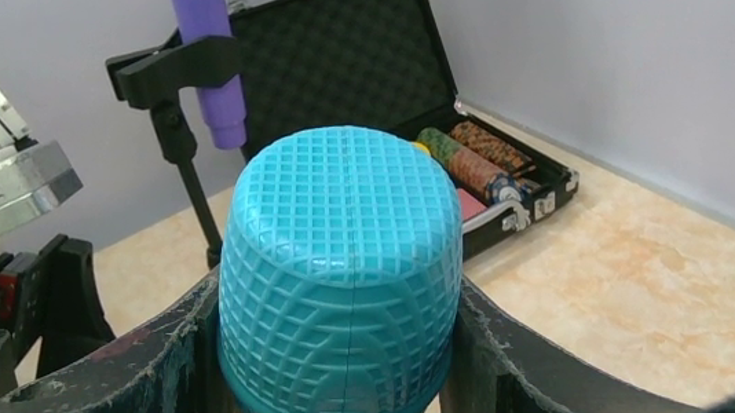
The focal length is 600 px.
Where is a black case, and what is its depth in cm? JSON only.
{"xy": [346, 66], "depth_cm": 74.9}
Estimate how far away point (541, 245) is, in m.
0.63
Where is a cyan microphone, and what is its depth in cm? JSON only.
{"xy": [342, 247], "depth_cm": 8.1}
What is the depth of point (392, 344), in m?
0.09
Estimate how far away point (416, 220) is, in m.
0.09
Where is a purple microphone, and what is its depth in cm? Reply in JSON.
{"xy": [204, 15], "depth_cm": 37.6}
